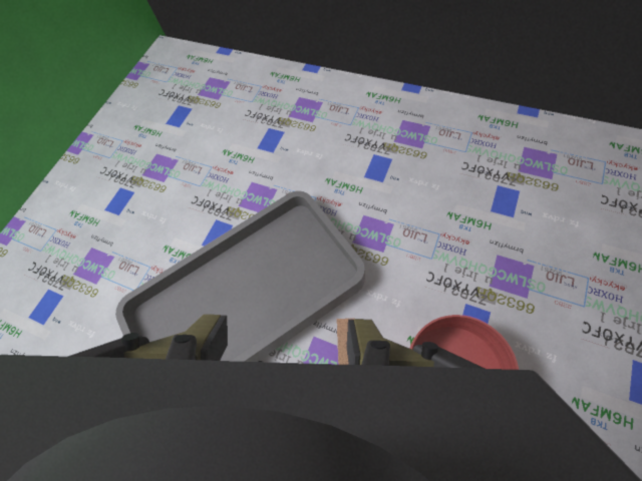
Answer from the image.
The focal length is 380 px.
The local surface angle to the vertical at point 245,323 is 90°.
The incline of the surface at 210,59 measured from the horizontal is 0°.
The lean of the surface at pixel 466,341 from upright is 90°.
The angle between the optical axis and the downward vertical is 26°.
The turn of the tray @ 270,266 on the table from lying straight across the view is 34°.
